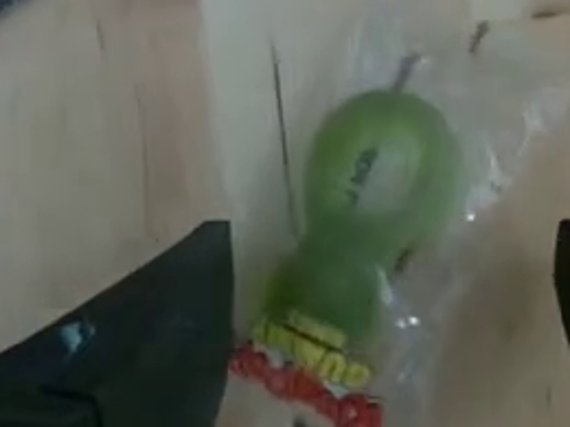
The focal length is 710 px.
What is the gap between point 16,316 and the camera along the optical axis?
0.12 meters

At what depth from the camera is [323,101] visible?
4.66 inches

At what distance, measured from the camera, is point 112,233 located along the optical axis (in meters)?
0.12

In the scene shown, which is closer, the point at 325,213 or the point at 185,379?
the point at 185,379

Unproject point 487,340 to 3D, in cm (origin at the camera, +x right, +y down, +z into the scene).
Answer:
(3.2, 2.0, 11.2)

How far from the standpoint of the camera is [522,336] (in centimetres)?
11.2

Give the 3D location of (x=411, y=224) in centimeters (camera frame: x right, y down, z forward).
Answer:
(2.0, 0.2, 11.4)

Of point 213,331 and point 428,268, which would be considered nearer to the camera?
point 213,331

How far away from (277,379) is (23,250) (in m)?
0.05

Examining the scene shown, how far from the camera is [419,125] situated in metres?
0.12

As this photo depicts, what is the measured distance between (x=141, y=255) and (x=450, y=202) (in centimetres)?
5.1

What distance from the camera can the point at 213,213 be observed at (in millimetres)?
119

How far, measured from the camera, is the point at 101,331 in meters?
0.07

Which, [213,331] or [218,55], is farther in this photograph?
[218,55]

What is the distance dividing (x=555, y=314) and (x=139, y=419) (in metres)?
0.07

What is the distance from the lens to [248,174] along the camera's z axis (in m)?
0.12
